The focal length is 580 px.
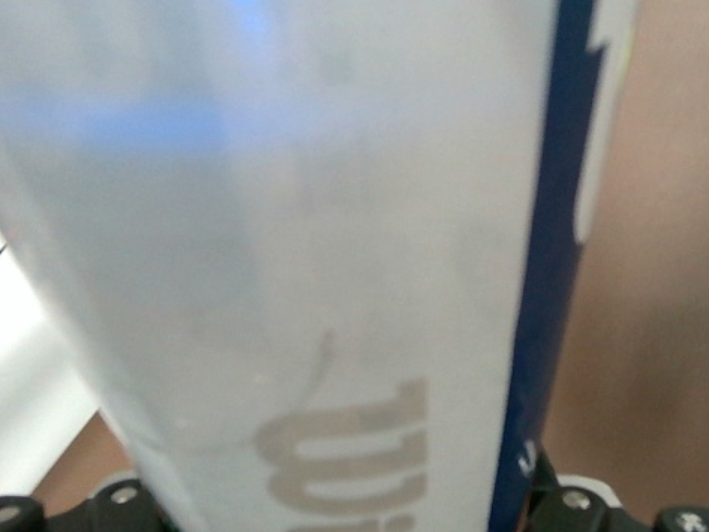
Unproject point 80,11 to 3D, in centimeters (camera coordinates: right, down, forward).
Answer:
(-2.4, -2.2, 5.1)

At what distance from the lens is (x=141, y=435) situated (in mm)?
87

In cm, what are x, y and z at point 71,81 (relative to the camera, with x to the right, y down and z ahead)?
(-2.5, -1.7, 5.4)

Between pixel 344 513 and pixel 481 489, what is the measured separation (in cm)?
2.1

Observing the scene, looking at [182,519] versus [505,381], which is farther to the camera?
[182,519]

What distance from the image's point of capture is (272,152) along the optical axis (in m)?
0.057

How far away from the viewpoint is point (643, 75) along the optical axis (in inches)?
24.24

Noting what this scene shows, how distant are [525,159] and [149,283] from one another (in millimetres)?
43

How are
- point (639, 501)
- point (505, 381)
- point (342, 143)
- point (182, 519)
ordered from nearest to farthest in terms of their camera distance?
point (342, 143) → point (505, 381) → point (182, 519) → point (639, 501)

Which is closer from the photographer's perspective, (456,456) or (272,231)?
(272,231)

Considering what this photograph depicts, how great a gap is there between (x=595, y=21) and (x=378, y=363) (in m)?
0.046

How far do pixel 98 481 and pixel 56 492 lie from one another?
0.038m

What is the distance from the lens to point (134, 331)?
0.232 feet

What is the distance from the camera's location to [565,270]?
74 mm

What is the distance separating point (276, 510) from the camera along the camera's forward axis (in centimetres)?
8.8

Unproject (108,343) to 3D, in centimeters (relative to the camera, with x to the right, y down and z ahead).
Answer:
(-3.0, 0.9, 7.3)

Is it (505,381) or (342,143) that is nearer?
(342,143)

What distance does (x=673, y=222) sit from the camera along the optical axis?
0.454 meters

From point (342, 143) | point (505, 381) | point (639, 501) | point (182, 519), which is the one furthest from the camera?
point (639, 501)

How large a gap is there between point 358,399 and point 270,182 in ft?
0.104

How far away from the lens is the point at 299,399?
0.245 feet

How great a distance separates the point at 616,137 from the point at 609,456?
1.115ft

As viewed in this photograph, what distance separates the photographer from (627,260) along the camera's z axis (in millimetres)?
445
